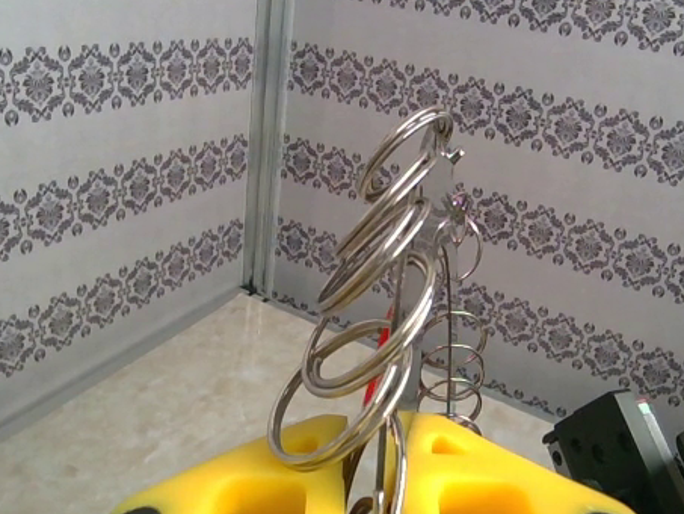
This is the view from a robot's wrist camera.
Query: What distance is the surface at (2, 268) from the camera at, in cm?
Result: About 60.2 cm.
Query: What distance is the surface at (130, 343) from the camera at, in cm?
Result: 78.5 cm, roughly.
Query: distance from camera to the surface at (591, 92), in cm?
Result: The surface at (591, 92) sits about 64.5 cm away.
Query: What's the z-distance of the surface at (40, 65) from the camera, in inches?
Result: Roughly 22.3 in.
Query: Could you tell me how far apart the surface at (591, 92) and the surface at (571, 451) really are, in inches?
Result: approx 21.0 in
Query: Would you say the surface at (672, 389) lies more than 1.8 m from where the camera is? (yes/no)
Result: No
